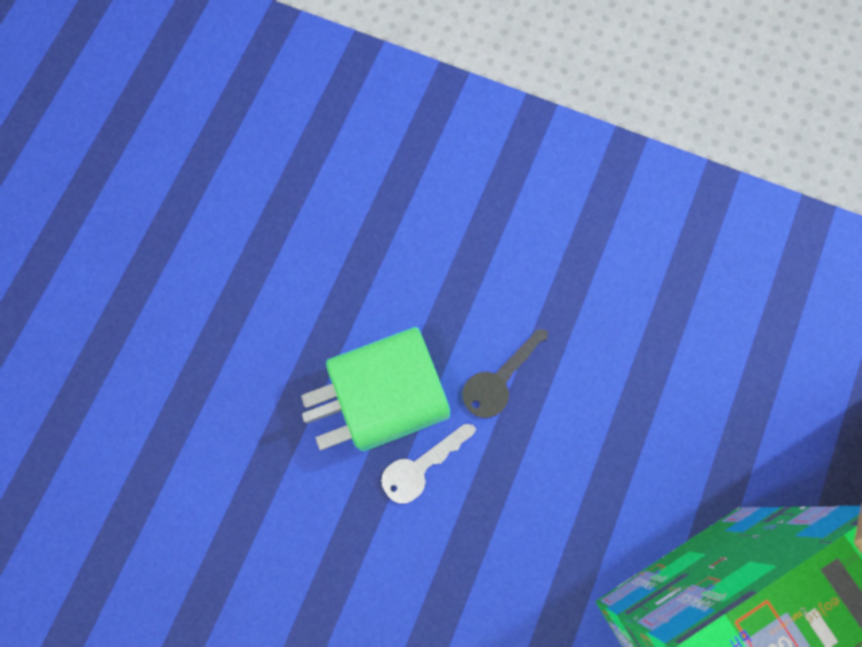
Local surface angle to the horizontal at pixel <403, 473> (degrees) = 0
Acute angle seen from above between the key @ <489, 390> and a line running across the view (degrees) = 37
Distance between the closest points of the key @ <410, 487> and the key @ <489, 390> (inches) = 0.2
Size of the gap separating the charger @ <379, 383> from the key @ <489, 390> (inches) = 0.4
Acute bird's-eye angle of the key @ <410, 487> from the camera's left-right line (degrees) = 37
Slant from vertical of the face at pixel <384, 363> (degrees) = 90
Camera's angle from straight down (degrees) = 14
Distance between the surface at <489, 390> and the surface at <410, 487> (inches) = 2.4
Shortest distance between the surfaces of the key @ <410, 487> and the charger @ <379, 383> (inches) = 0.3
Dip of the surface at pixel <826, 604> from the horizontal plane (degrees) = 0
